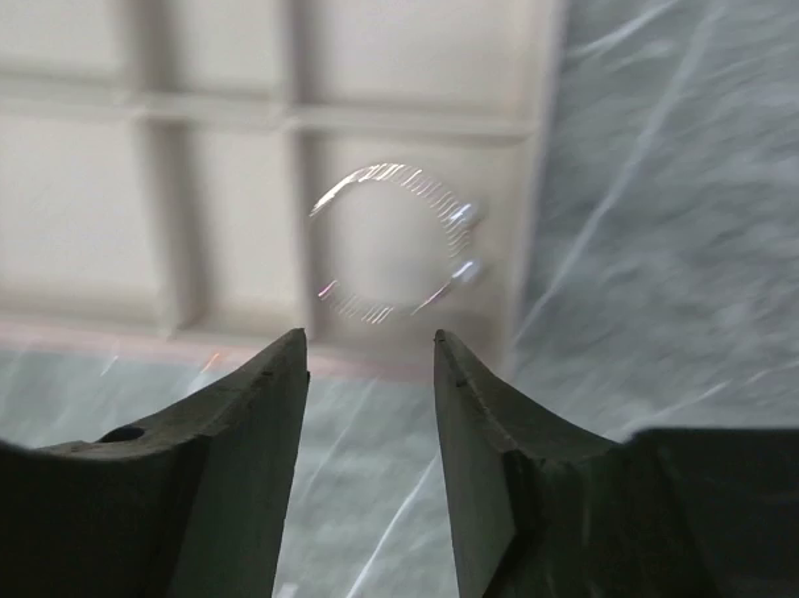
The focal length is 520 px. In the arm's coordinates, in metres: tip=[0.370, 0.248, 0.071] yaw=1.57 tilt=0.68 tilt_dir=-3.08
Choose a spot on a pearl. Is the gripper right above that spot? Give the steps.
Pearl: pixel (470, 271)
Where the gripper would land: (382, 297)
Offset right in the picture: about 0.034 m
Offset up in the picture: about 0.011 m
Picture right, in the arm's axes = (cos(yaw), sin(yaw)) = (cos(1.57), sin(1.57)) = (0.001, 1.000)
Picture up, in the arm's axes = (-sin(yaw), cos(yaw)) = (-1.000, 0.001)
Move = offset right * picture right + offset up * picture up = 0.034 * (0.001, 1.000) + 0.011 * (-1.000, 0.001) = (-0.011, 0.034) m
Target = tip + move = (0.370, 0.248) + (-0.011, 0.034) = (0.359, 0.282) m
Length of the move = sqrt((-0.011)^2 + 0.034^2) = 0.036 m
Lined up (within 0.02 m)? 0.036 >= 0.02, so no
